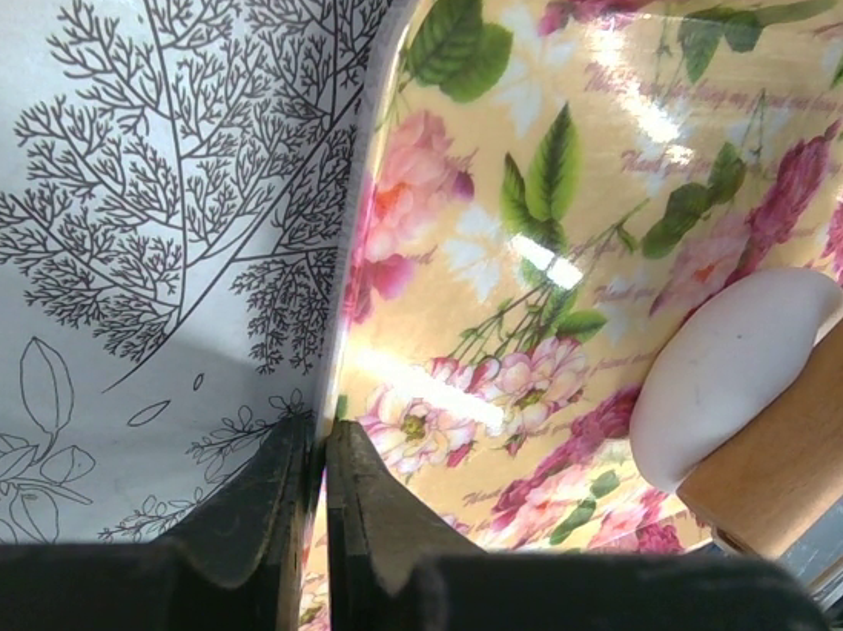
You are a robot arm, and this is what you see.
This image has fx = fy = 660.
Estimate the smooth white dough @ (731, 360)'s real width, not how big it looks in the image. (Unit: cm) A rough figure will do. That'd be about 3 cm.
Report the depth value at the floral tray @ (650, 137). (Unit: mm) 150 mm or so.
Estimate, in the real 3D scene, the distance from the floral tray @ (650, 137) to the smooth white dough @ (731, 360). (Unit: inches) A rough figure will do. Looks like 3 in.
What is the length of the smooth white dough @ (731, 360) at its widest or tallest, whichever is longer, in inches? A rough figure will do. It's 3 in long.
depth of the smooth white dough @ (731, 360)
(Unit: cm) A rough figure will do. Approximately 19 cm.
